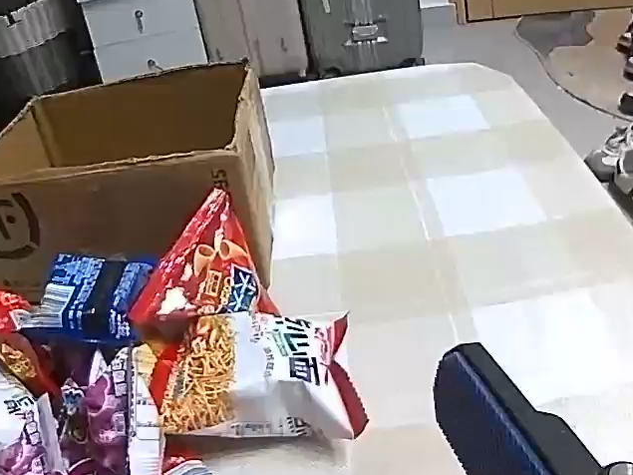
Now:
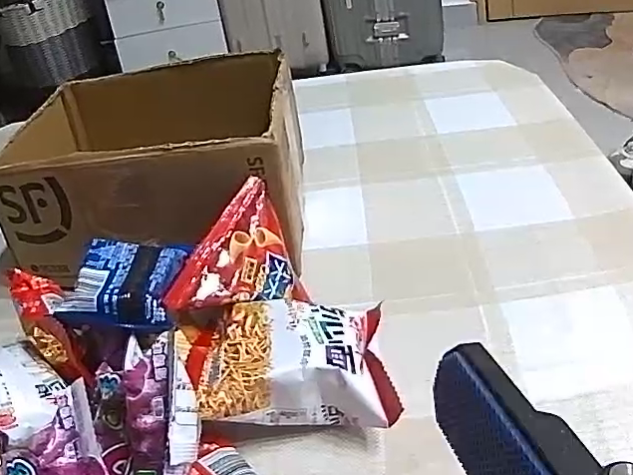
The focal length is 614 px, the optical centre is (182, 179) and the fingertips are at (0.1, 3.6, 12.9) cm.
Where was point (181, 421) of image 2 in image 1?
[142, 436]
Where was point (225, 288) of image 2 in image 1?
[190, 302]
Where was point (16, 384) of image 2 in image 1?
out of view
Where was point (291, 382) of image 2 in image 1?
[255, 395]
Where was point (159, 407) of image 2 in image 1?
[120, 423]
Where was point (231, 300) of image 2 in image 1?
[196, 314]
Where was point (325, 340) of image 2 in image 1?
[289, 353]
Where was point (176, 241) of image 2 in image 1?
[141, 256]
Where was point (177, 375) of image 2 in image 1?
[138, 391]
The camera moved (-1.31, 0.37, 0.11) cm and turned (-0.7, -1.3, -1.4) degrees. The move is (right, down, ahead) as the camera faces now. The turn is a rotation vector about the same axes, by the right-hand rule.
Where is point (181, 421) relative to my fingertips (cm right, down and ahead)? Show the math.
Match in image 1: (142, 436)
Lens distortion: too large to triangulate
Estimated depth ≈ 23.6 cm
Right of the camera ≈ -0.1 cm
Down from the camera ≈ 9.8 cm
Offset = (right, down, depth) - fingertips = (-0.1, 9.8, 23.6) - (0.1, 3.6, 12.9) = (-0.2, 6.2, 10.7) cm
Between the fingers? no
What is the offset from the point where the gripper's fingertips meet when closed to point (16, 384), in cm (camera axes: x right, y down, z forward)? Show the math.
Match in image 1: out of view, so can't triangulate
Estimated depth ≈ 29.8 cm
Right of the camera ≈ -8.6 cm
Down from the camera ≈ 10.6 cm
Offset = (right, down, depth) - fingertips = (-8.6, 10.6, 29.8) - (0.1, 3.6, 12.9) = (-8.7, 7.0, 16.9) cm
Between the fingers? no
